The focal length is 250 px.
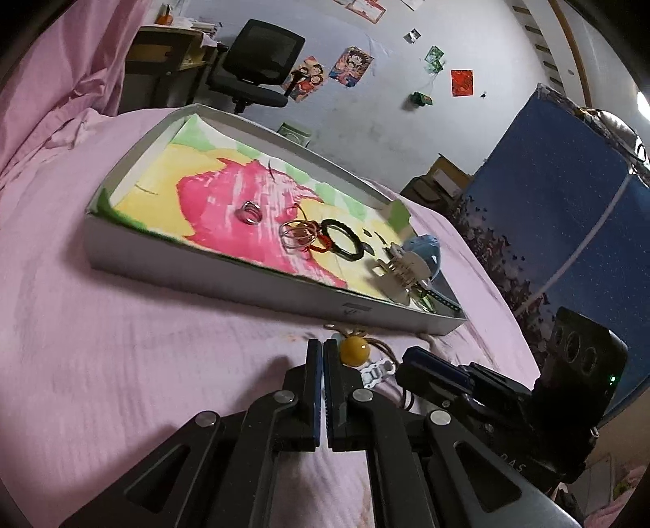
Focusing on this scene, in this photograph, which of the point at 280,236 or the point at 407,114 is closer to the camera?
the point at 280,236

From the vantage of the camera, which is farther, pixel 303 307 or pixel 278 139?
pixel 278 139

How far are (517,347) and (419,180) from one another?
138.8 cm

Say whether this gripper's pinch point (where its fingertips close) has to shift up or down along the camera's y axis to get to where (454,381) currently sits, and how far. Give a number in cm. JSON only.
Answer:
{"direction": "down", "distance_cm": 3.5}

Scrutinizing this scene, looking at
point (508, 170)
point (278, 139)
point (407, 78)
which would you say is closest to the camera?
point (278, 139)

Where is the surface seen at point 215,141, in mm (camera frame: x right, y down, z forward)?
(-123, -165, 239)

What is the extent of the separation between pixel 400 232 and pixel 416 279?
15.7cm

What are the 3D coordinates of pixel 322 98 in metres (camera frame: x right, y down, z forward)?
(0.012, -1.517, 1.641)

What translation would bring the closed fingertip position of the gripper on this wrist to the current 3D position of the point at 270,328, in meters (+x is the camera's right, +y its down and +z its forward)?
(-0.028, -0.009, 0.006)

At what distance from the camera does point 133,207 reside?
0.395 ft

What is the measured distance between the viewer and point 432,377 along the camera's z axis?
5.40 inches

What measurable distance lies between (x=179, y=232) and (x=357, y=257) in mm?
171

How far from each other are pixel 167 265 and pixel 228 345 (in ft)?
0.161

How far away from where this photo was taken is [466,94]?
5.682 ft

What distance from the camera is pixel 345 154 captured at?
84.30 inches

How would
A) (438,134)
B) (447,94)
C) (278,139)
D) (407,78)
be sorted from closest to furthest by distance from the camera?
(278,139) → (407,78) → (447,94) → (438,134)

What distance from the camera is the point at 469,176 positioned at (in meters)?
1.344

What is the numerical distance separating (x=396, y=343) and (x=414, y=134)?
2.621 metres

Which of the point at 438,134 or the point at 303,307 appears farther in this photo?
the point at 438,134

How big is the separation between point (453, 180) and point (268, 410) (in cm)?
180.0

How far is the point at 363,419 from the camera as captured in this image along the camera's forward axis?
7.2 centimetres

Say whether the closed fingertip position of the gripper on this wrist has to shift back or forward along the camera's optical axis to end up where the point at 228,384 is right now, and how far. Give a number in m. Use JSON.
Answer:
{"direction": "back", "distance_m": 0.031}

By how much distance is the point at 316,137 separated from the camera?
192.5 cm

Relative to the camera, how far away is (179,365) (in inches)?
3.62

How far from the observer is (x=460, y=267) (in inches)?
18.89

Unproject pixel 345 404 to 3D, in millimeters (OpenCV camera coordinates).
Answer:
(8, 41, 77)

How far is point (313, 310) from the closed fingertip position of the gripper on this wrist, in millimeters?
32
